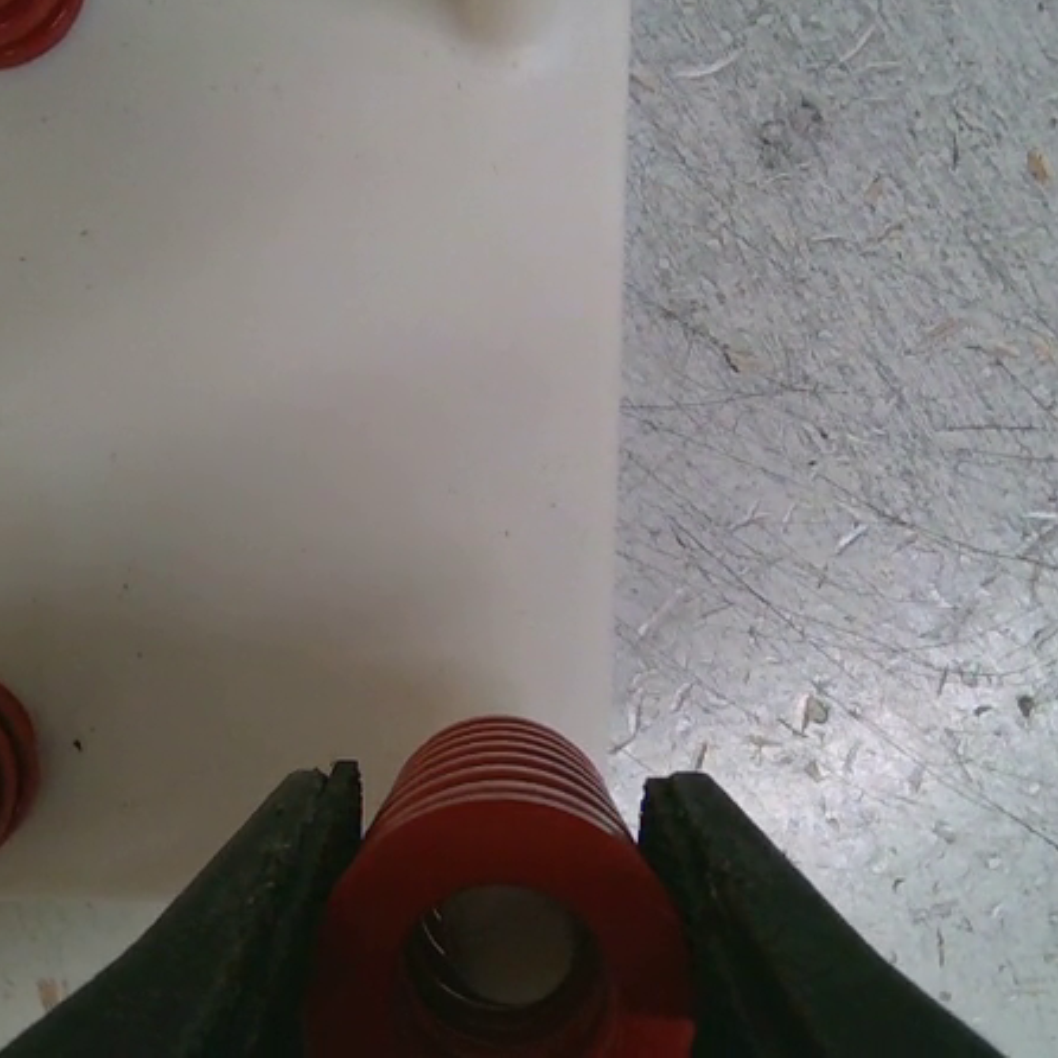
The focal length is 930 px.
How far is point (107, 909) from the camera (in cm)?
15.2
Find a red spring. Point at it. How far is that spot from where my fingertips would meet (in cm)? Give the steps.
Where the fingertips would meet: pixel (510, 825), depth ~ 9.5 cm
Red spring: pixel (501, 921), depth ~ 8.7 cm
Ahead = object depth - fingertip depth = 8.7 - 9.5 = -0.8 cm
Right of the fingertips ~ -0.1 cm
Down from the fingertips ~ 0.6 cm
Straight-line distance = sqrt(ahead**2 + right**2 + down**2) = sqrt((-0.8)**2 + (-0.1)**2 + 0.6**2) = 1.0 cm
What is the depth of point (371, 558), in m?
0.150
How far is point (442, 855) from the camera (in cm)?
7.8
